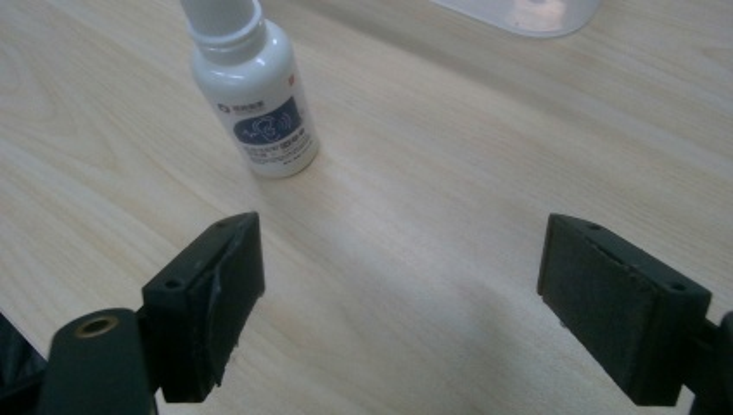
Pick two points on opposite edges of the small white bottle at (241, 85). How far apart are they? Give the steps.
Physical size ≈ 2.8 cm
Opposite edges: (204, 96), (296, 71)
Size in the image = √((296 − 204)² + (96 − 71)²) = 95 px
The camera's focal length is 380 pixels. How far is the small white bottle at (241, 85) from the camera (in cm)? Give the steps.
Distance = focal length × physical size ÷ size in the image = 380 × 2.8 ÷ 95 = 11.2 cm
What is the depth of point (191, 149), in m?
0.157
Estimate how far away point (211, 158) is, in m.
0.155
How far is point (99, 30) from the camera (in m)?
0.191
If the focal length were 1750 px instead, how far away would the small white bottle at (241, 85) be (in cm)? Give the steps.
Distance = focal length × physical size ÷ size in the image = 1750 × 2.8 ÷ 95 = 51.6 cm
